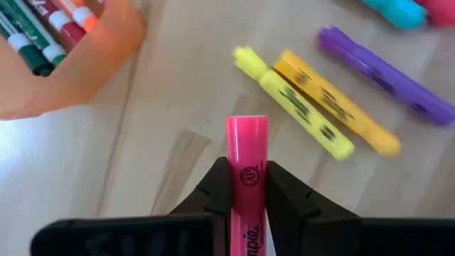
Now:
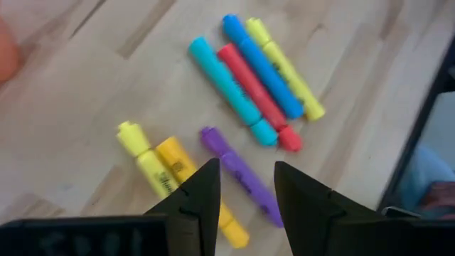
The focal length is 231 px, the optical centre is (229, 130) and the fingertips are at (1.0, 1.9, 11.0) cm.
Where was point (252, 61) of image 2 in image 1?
out of view
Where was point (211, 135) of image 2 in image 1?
[330, 37]
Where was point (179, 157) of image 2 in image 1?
[299, 70]
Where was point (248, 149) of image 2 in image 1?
[381, 42]
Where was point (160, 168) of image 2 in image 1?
[282, 86]
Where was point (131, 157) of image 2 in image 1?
[253, 80]
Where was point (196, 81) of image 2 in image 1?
out of view
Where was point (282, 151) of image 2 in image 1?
[434, 30]
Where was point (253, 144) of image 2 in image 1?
[387, 33]
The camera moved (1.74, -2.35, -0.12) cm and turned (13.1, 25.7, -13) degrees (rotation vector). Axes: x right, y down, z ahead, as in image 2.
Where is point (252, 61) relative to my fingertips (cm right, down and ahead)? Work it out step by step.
Same point in image 1: out of view, so can't triangulate
Depth by eye ≈ 22.2 cm
Right of the camera = (x − centre x) × depth ÷ focal length = (252 − 229) × 22.2 ÷ 231 = 2.2 cm
Down from the camera = (y − centre y) × depth ÷ focal length = (61 − 130) × 22.2 ÷ 231 = -6.6 cm
From the fingertips = (right, down, depth) − fingertips = (2.2, -6.6, 22.2) − (1.0, 1.9, 11.0) = (1.2, -8.5, 11.2) cm
Would the fingertips close on that exact spot? no
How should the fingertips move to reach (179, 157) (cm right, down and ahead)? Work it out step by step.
Same point in image 1: (299, 70)
Lens distortion: small
With the camera's turn undone = (299, 70) rotated by (-13.1, -25.7, 13) degrees = (198, 130)
Parallax in y = 130 − 157 = -27 px
Pixels from centre = 130 − 130 = 0 px
Depth = (focal length × move down − pixels from centre × move ahead) ÷ parallax = (231 × (-2.35) − 0 × (-0.12)) ÷ (-27) = (-542.85 − 0) ÷ (-27) = -542.85 ÷ (-27) = 20.1 cm
Right of the camera = (x − centre x) × depth ÷ focal length = (179 − 229) × 20.1 ÷ 231 = -4.4 cm
Down from the camera = (y − centre y) × depth ÷ focal length = (157 − 130) × 20.1 ÷ 231 = 2.3 cm
From the fingertips = (right, down, depth) − fingertips = (-4.4, 2.3, 20.1) − (1.0, 1.9, 11.0) = (-5.4, 0.4, 9.1) cm
Would the fingertips close on that exact spot? no
